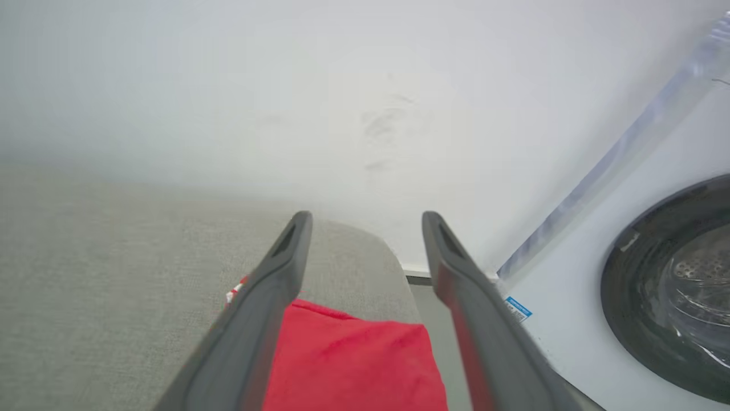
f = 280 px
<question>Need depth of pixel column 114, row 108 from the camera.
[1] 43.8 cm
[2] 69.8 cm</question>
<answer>1</answer>
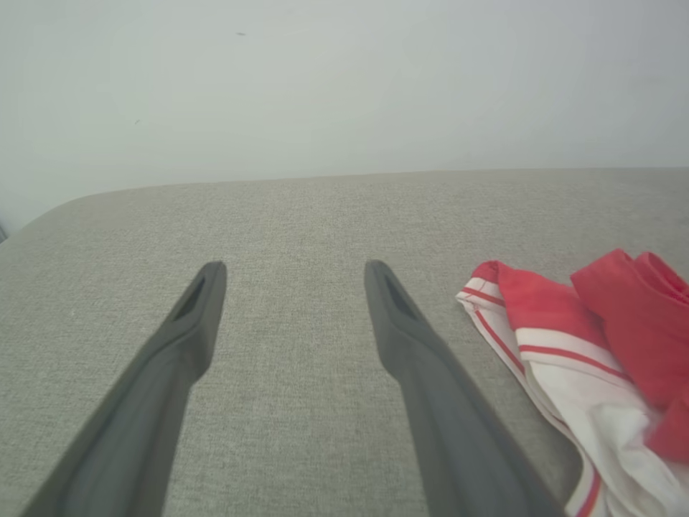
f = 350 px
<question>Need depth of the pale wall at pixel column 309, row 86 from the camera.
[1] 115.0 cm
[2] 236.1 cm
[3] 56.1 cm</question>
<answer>3</answer>
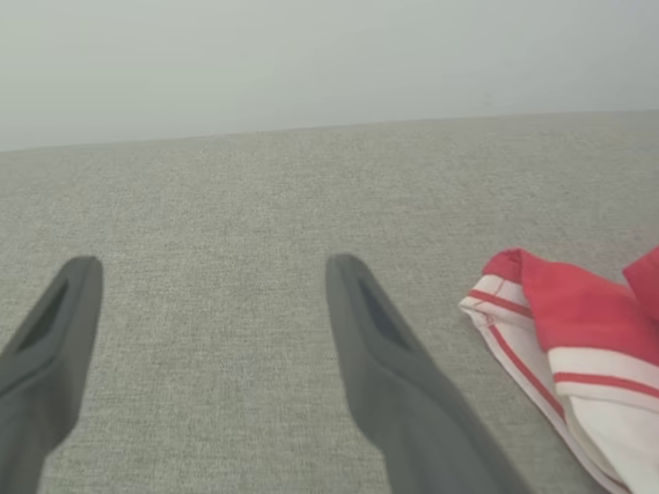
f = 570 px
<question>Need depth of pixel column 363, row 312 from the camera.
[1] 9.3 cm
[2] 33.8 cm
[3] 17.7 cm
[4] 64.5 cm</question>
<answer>1</answer>
